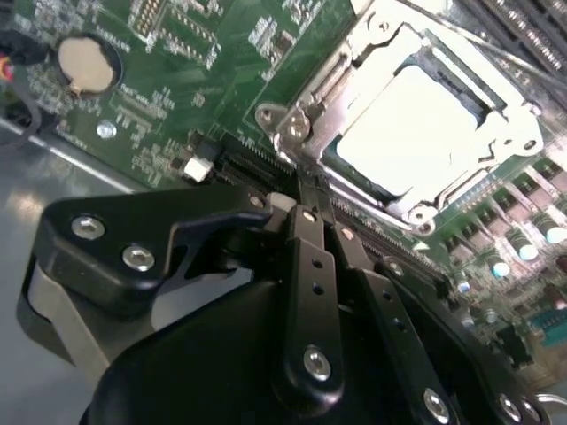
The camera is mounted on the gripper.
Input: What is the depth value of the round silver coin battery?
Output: 13 cm from the camera.
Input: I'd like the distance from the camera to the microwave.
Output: I don't see the microwave anywhere in the frame.
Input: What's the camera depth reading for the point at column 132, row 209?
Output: Looks like 8 cm.
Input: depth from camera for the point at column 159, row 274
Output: That's 7 cm.
